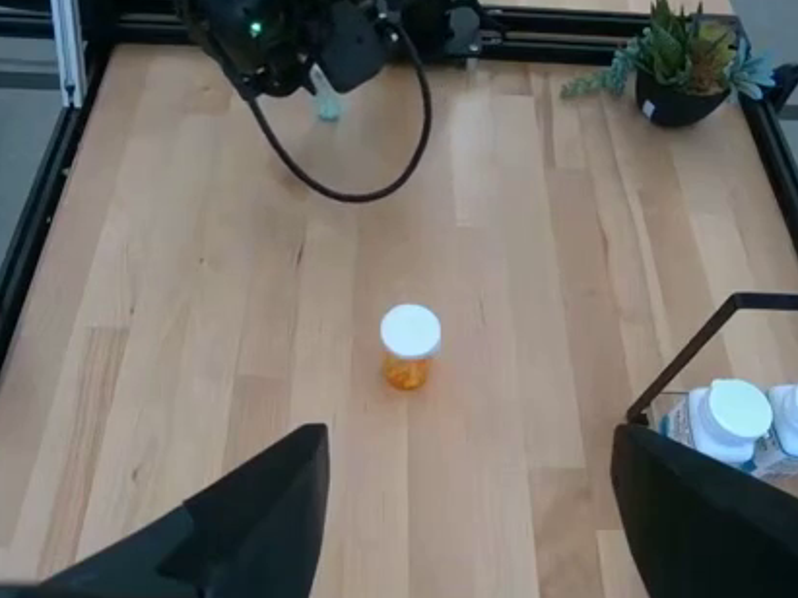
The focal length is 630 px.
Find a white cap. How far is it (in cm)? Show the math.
Position in the image: (412, 323)
Opposite edges: (381, 332), (439, 332)
Size in the image = 439 - 381 = 58 px
Real size: about 4.4 cm
Distance from the camera = focal length * real size / size in the image = 630 * 4.4 / 58 = 47.8 cm
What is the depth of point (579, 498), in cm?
48.3
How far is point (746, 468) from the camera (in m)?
0.432
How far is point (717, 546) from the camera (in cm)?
7.4
